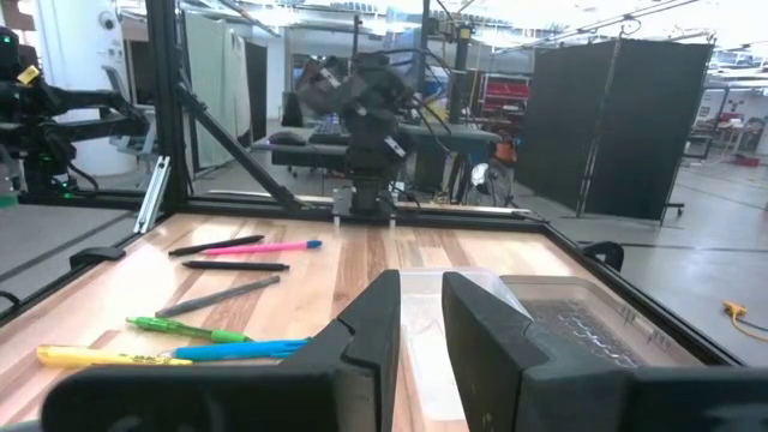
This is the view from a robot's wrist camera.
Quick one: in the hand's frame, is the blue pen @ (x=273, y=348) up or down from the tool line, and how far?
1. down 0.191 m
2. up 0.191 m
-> 1.
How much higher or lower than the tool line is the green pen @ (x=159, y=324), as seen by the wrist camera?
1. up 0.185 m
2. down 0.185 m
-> 2.
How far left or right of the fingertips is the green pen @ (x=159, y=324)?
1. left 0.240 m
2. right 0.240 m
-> 1.
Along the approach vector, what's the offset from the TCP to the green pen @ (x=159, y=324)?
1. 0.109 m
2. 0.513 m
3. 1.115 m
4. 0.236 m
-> 4.
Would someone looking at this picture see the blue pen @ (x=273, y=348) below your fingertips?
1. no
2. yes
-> 2.
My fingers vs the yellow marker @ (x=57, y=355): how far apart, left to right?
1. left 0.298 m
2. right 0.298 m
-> 1.
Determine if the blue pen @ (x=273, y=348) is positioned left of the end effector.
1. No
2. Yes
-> 2.
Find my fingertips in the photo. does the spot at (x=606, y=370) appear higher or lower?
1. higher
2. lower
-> 2.
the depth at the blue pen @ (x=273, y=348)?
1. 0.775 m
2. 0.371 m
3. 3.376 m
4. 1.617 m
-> 2.
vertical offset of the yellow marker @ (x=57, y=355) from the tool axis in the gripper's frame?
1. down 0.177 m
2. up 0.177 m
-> 1.
